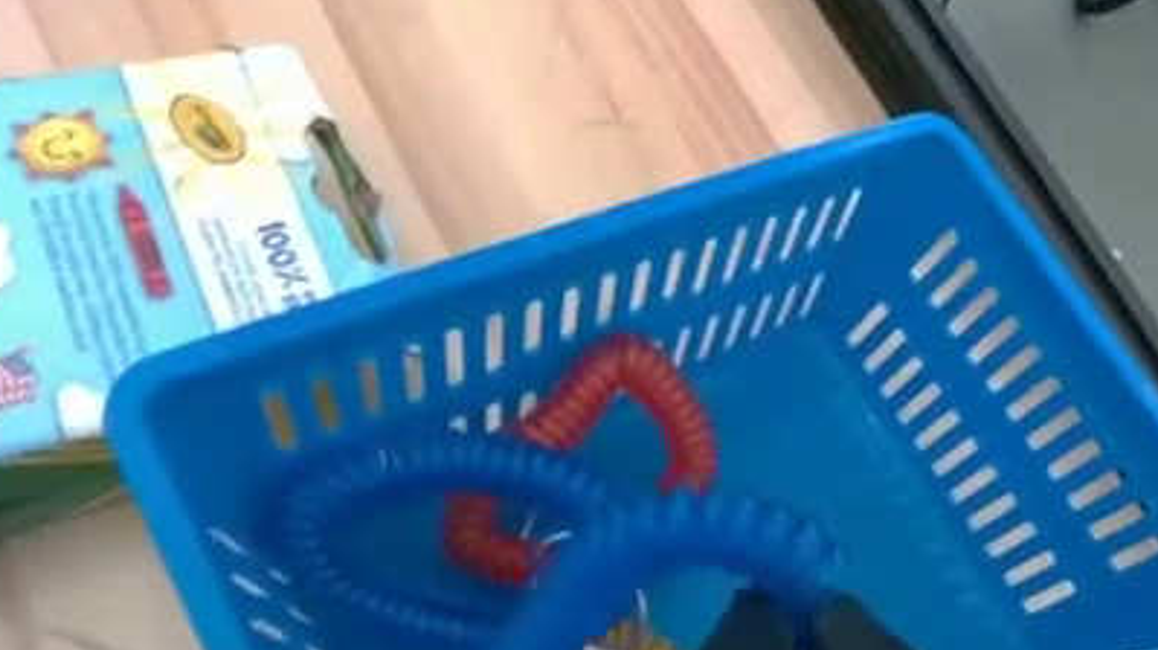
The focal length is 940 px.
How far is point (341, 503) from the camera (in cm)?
15.0
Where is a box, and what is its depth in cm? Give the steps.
Location: (62, 219)
Opposite edges: (52, 76), (100, 500)
Span in the image = √((100 − 52)² + (500 − 76)²) = 427 px
Physical span ≈ 7.6 cm
Depth = focal length × physical span ÷ span in the image = 940 × 7.6 ÷ 427 = 16.7 cm
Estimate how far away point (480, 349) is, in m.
0.15
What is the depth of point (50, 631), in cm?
15.6
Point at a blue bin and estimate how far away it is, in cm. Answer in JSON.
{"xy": [933, 401], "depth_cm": 20.4}
